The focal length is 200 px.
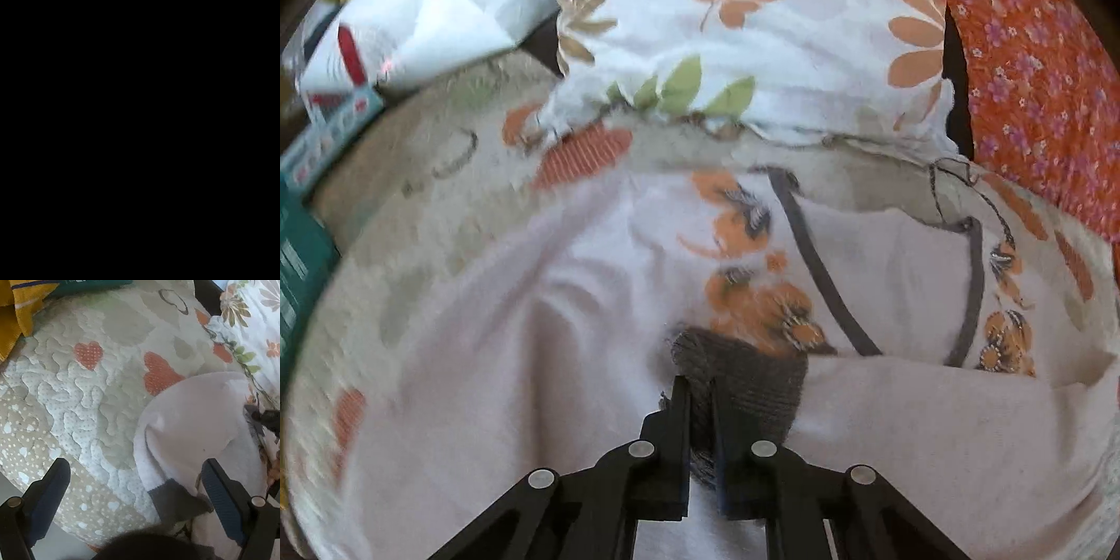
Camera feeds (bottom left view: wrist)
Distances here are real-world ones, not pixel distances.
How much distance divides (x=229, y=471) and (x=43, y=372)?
32.4 cm

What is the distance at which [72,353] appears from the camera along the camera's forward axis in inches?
8.88

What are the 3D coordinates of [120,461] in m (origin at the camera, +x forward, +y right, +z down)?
(0.223, -0.022, 0.047)

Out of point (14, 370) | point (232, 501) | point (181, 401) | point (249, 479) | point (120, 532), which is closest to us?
point (232, 501)

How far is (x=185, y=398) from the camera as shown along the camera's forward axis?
12.57 inches

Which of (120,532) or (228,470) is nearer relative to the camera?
(120,532)

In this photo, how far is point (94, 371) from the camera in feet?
0.77

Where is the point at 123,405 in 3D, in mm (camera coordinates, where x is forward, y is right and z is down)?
(245, -20, -18)

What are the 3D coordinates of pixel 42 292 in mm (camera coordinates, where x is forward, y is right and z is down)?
(155, -100, -130)

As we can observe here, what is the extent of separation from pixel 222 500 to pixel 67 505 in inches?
7.35

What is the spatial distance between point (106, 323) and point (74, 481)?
23.1 cm

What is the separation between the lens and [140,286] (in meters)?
0.40

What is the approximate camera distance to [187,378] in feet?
1.15

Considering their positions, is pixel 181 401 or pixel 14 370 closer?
pixel 14 370

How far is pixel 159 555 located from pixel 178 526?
0.05m

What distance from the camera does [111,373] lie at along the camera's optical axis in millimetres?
250

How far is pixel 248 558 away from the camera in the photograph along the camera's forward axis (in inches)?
1.75

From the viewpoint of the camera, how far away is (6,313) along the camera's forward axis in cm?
16.4

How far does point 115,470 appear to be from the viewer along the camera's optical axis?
218 mm

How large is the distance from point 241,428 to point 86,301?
406 mm

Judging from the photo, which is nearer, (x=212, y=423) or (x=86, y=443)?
(x=86, y=443)

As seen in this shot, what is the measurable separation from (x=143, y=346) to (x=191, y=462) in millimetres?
196

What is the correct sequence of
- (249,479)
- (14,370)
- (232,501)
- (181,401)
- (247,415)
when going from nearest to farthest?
1. (232,501)
2. (14,370)
3. (181,401)
4. (249,479)
5. (247,415)
